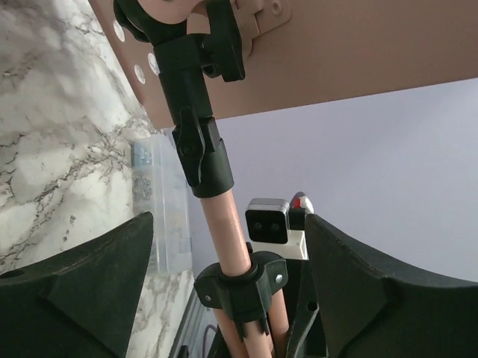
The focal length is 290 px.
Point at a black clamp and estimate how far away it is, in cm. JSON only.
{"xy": [244, 294], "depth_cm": 16.9}
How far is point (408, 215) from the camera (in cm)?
66.0
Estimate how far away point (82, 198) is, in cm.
29.1
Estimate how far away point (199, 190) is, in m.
0.154
